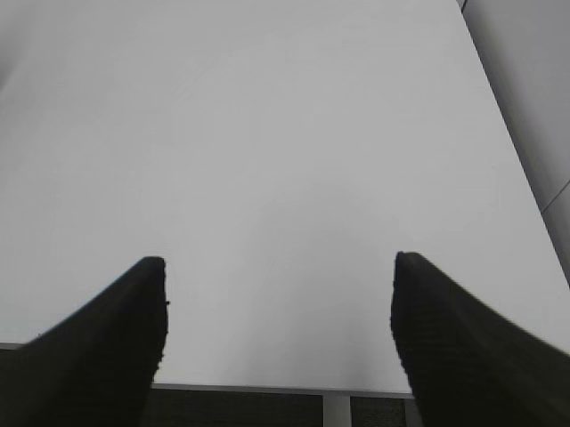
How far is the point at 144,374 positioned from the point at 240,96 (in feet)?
1.497

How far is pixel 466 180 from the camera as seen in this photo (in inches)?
18.40

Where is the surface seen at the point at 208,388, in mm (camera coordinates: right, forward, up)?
(-60, 340, -148)

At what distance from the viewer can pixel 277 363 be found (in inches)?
13.66

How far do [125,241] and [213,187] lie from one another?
0.323ft

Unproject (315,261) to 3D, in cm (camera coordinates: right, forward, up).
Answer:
(2.6, 40.1, -5.9)

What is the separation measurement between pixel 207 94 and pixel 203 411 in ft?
2.677

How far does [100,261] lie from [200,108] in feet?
0.691

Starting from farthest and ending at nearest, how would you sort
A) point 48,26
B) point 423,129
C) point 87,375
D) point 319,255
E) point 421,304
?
point 48,26
point 423,129
point 319,255
point 421,304
point 87,375

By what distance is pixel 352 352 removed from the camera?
0.355 meters

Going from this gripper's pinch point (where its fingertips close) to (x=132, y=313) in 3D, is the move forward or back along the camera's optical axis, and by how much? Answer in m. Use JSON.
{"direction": "back", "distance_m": 0.027}

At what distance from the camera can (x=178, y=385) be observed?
1.108 feet

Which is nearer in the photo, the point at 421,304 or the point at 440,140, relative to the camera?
the point at 421,304

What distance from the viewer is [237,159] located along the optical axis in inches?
18.40

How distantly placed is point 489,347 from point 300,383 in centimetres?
29.1

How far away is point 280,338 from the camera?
0.358 meters

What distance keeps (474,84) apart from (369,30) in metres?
0.166

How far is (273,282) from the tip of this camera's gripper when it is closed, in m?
0.270

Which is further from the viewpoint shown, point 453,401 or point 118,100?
point 118,100

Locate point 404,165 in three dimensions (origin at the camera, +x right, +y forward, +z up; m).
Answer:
(0.128, 0.476, 0.035)

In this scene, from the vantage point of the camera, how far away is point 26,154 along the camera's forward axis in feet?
1.498

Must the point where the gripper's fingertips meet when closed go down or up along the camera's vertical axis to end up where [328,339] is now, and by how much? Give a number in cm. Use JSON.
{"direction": "down", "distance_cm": 9.2}

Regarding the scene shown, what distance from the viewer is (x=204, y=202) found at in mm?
433

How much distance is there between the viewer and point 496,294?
0.392 metres

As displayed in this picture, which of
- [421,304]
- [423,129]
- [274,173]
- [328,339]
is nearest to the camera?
[421,304]

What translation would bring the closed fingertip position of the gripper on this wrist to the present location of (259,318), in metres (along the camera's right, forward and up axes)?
(-0.022, 0.246, -0.076)

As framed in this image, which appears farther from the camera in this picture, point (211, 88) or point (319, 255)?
point (211, 88)
